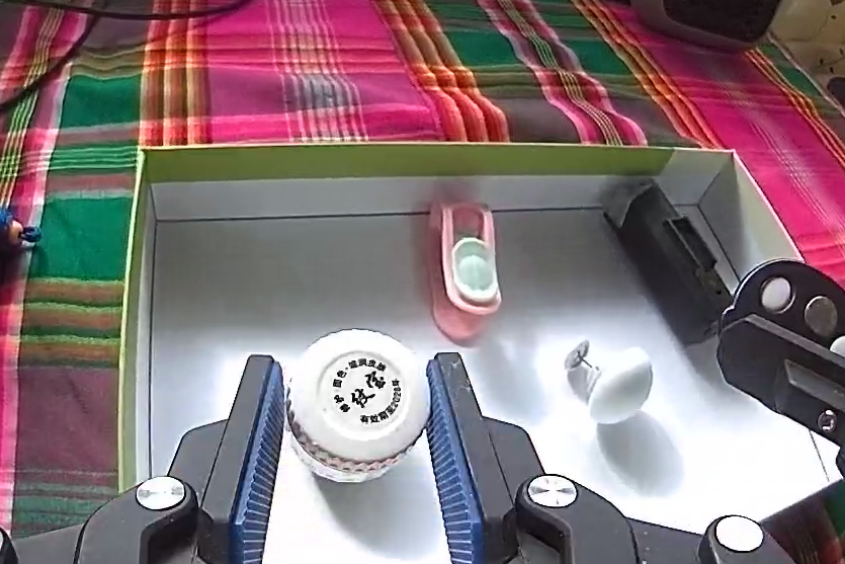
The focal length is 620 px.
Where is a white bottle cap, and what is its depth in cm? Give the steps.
Pixel: (360, 396)
Opposite edges: (359, 329), (359, 480)
Span in pixels = 480 − 329 = 151 px
Physical span ≈ 2.9 cm
Distance = focal length × physical span ÷ span in pixels = 620 × 2.9 ÷ 151 = 11.9 cm
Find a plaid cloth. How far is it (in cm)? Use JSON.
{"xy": [563, 67], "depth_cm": 33.0}
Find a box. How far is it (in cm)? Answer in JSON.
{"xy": [253, 250], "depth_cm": 21.2}
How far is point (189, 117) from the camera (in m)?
0.253
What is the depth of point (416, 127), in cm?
26.5
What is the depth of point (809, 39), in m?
0.564
